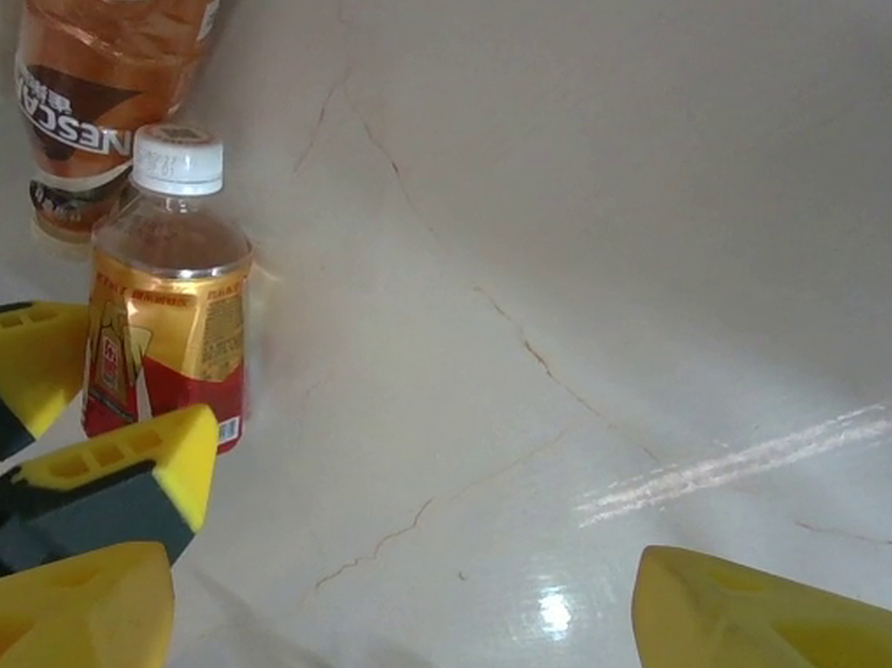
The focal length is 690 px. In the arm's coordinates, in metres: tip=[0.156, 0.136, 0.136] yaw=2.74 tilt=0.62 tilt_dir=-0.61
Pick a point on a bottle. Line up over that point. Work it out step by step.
Bottle: pixel (165, 342)
Going straight down, the gripper lands at: (662, 329)
Offset right in the image ≈ -0.159 m
Offset up in the image ≈ -0.025 m
Image right, in the arm's axes = (cos(yaw), sin(yaw)) = (cos(2.74), sin(2.74)) = (-0.920, 0.391)
Image up, in the arm's axes = (-sin(yaw), cos(yaw)) = (-0.391, -0.920)
Move = offset right · image right + offset up · image up = -0.159 · (-0.920, 0.391) + (-0.025) · (-0.391, -0.920) = (0.156, -0.039) m
Target = tip + move = (0.156, 0.136) + (0.156, -0.039) = (0.312, 0.097) m
Length of the move = √(0.156² + (-0.039)²) = 0.161 m
Lined up to begin with (within 0.02 m)? 0.161 ≥ 0.02, so no
